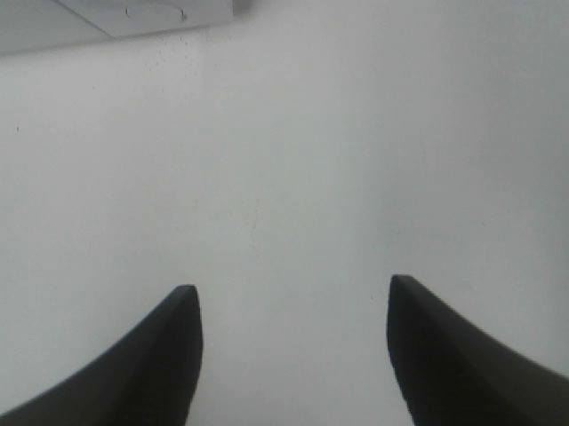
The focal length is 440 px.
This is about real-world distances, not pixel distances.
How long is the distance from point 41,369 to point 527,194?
14.48 inches

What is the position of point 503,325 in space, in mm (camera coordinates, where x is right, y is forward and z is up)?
(143, 295, -84)

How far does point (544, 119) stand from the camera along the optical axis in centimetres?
29.3

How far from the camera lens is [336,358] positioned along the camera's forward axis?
309 millimetres

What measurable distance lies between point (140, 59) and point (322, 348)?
0.809 ft

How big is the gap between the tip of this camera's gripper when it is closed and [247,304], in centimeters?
20.4

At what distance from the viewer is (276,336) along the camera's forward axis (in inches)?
12.37

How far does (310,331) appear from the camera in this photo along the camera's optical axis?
1.021ft

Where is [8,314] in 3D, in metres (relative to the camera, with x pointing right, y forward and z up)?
(-0.210, 0.342, -0.089)

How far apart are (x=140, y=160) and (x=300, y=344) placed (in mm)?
177

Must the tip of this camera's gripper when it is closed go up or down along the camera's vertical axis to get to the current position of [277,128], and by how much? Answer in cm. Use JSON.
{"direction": "up", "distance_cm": 8.1}

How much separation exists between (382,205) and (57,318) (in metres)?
0.254

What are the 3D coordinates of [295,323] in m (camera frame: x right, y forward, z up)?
(0.008, 0.313, -0.089)

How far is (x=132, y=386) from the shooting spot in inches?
3.16

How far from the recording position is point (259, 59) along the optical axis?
31.9 cm

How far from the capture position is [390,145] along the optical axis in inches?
12.02

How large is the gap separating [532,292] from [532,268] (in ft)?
0.051

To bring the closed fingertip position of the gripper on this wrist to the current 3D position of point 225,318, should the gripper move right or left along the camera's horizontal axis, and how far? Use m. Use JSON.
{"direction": "left", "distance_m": 0.043}

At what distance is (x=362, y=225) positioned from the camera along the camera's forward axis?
30.7cm

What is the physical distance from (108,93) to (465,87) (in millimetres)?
254

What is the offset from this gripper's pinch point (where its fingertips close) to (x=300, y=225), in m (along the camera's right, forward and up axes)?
(0.010, 0.192, 0.011)

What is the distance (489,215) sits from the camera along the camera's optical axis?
11.68 inches
